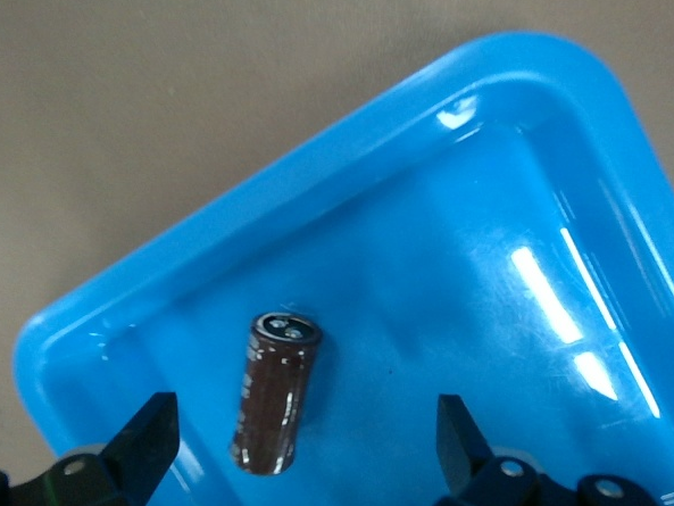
Find out if point column 550, row 338 is farther than 31 centimetres from the camera Answer: no
The capacitor seen at column 274, row 395 is how far from the camera? In cm, please. Answer: 17.5 centimetres
How far away does the blue tray seen at column 343, row 166 sit from the point where this was shot? In cm, please. Answer: 14.6 centimetres
